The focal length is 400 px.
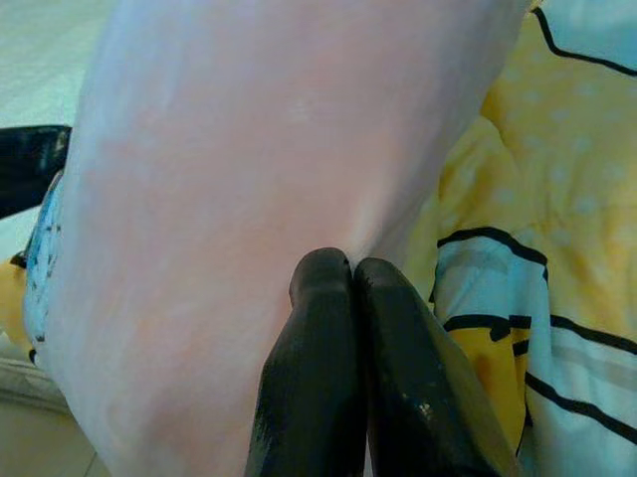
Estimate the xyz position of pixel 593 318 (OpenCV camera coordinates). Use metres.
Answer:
(0.132, 0.041, 0.194)

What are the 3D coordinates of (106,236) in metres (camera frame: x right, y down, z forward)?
(-0.082, 0.000, 0.153)

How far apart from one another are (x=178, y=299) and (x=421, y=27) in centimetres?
10.7

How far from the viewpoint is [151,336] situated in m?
0.12

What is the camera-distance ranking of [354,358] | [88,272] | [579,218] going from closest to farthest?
1. [354,358]
2. [88,272]
3. [579,218]

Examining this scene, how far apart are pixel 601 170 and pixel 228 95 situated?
21.9cm

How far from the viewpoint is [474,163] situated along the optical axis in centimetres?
24.5

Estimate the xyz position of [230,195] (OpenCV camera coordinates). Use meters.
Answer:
(-0.027, -0.012, 0.120)

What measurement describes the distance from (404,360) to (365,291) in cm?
2.0

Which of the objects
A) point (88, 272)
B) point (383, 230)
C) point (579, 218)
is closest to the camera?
point (383, 230)

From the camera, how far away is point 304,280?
0.08m

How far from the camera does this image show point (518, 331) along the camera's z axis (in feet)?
0.65

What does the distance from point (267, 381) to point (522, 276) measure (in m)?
0.18

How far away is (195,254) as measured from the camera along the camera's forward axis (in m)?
0.12

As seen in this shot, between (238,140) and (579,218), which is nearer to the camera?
(238,140)

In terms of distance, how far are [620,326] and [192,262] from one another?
0.20 meters

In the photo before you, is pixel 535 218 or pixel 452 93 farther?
pixel 535 218

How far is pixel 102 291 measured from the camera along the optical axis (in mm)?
149

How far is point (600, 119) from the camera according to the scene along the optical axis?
0.25 m

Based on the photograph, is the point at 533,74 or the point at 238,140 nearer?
the point at 238,140

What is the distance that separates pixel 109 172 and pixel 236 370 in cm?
9.9

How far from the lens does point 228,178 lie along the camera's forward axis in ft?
0.40

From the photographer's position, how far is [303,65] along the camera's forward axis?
0.380 feet
